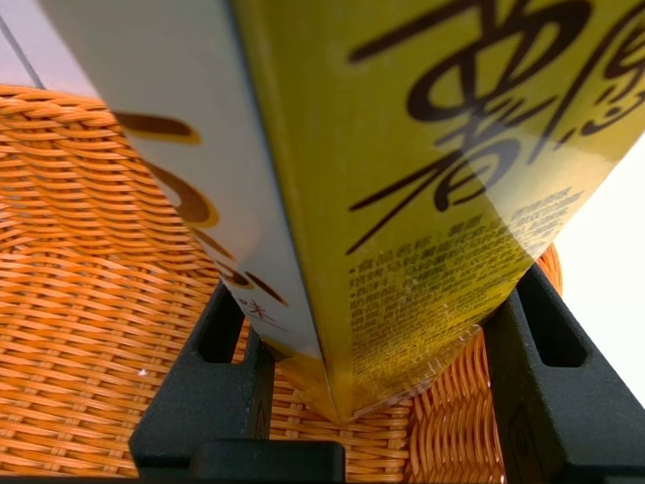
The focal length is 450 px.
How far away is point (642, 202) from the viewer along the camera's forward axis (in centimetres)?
21.2

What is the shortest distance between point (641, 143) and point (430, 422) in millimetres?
146

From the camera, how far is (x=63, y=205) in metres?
0.22

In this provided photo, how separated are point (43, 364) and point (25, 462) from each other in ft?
0.14

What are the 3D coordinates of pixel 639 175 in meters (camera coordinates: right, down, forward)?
(0.143, -0.030, 0.196)

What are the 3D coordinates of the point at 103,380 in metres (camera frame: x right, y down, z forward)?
(-0.100, 0.063, 0.206)

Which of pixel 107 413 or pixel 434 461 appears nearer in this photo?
pixel 434 461

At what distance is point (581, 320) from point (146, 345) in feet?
0.76

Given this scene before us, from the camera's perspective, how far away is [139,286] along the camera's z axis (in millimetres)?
232

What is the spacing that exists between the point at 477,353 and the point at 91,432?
16.6 centimetres

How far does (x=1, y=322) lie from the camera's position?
21.8cm

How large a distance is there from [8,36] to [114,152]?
55 mm

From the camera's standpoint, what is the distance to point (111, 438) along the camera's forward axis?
0.633ft

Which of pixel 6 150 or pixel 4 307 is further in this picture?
pixel 4 307

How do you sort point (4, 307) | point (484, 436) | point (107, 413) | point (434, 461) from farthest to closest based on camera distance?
point (4, 307) → point (107, 413) → point (434, 461) → point (484, 436)

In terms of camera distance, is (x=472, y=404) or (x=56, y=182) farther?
(x=56, y=182)

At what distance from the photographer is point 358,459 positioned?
0.634 ft

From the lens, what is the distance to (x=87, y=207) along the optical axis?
0.22 meters

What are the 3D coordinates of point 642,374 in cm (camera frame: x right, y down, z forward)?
(16.9, 7.0, 22.9)

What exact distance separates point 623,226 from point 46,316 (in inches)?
11.67

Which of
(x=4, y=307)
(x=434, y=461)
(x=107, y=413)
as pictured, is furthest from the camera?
(x=4, y=307)

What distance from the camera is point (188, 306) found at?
228 mm

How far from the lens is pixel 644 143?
18.0 cm
